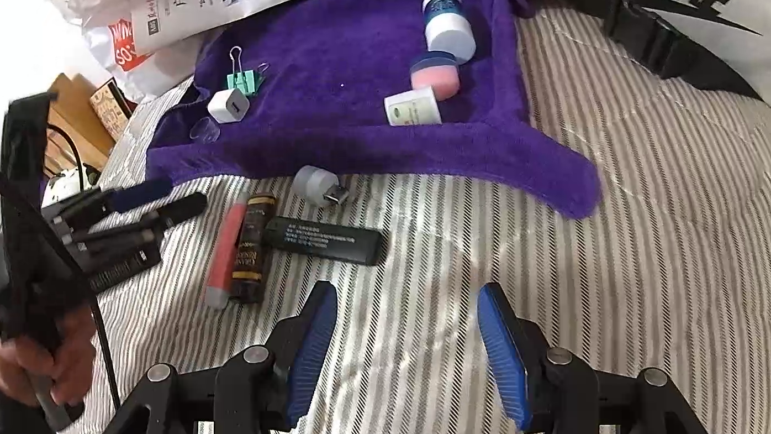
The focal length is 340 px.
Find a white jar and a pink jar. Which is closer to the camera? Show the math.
White jar: at (412, 107), depth: about 20.3 cm
Pink jar: at (434, 74), depth: about 22.5 cm
Compare the depths: 20.3 < 22.5
Answer: white jar
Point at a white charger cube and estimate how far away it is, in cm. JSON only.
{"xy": [228, 104], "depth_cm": 27.2}
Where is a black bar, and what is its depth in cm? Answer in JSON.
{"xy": [325, 239], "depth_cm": 19.6}
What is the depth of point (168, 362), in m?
0.190
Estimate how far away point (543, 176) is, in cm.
17.3
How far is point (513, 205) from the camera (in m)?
0.187
